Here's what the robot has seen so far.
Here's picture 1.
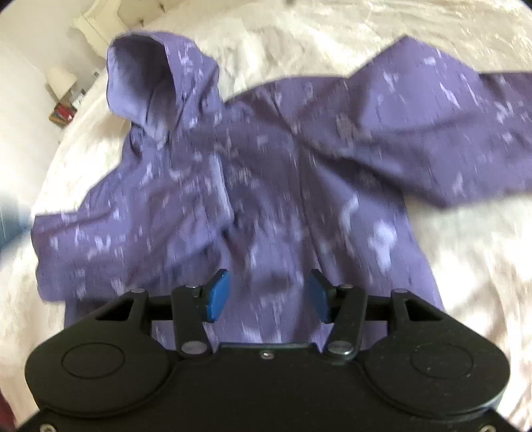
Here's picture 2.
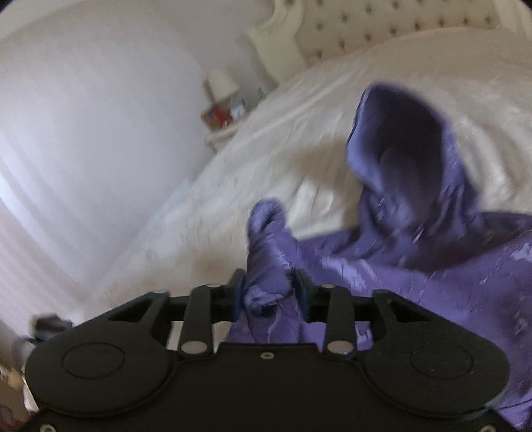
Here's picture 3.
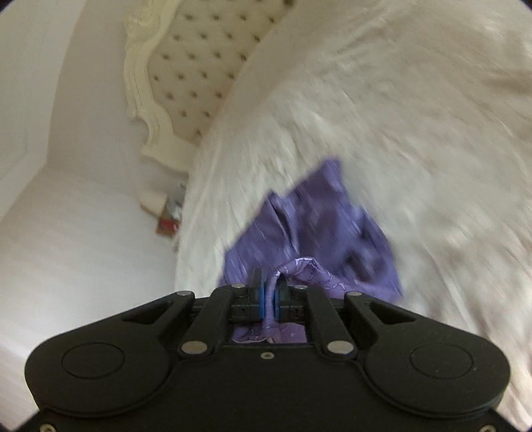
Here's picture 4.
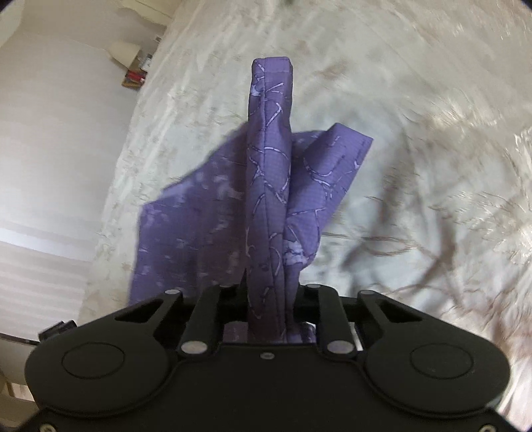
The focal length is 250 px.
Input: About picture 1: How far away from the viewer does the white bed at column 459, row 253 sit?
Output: I'd estimate 151 mm.
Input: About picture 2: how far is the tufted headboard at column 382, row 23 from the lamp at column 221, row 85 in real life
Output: Close to 1131 mm.
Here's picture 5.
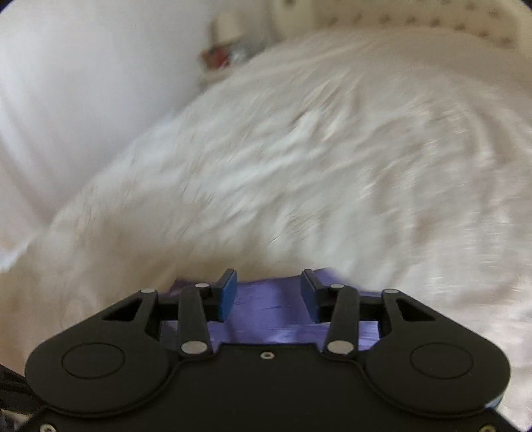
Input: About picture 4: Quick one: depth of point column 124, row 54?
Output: Roughly 1348 mm.
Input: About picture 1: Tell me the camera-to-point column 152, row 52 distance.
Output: 320 mm, roughly.
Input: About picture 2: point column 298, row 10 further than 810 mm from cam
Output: Yes
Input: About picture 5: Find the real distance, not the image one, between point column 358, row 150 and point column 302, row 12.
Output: I get 1428 mm.
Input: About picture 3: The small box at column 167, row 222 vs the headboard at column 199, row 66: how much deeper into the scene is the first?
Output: Depth difference is 609 mm.
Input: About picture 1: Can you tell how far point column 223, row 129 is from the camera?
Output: The depth is 276 mm.
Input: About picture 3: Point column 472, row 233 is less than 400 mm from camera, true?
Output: Yes
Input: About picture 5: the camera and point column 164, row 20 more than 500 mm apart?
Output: Yes
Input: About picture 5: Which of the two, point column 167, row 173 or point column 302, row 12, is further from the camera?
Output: The more distant is point column 302, row 12.
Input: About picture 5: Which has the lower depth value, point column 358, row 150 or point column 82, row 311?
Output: Should be point column 82, row 311.
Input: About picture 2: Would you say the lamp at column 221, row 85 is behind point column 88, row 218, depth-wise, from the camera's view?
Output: Yes
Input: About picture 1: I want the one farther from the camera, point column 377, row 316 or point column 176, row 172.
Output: Point column 176, row 172 is the more distant one.
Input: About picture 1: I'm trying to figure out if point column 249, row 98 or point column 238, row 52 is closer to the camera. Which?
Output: Point column 249, row 98, by the look of it.
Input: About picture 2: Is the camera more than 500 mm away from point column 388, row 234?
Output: No
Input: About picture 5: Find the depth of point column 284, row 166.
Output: It's roughly 385 mm from the lens.
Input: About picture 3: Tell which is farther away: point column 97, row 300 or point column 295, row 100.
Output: Point column 97, row 300 is deeper.
